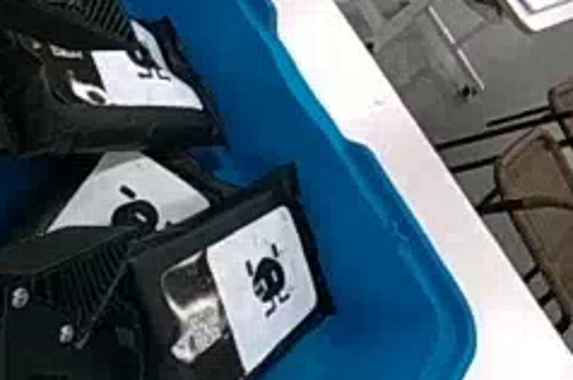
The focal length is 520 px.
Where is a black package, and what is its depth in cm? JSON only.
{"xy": [227, 292], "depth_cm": 22.5}
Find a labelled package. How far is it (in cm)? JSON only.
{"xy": [78, 102], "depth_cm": 20.1}
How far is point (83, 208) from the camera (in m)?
0.215
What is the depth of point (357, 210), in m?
0.276
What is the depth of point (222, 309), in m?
0.220
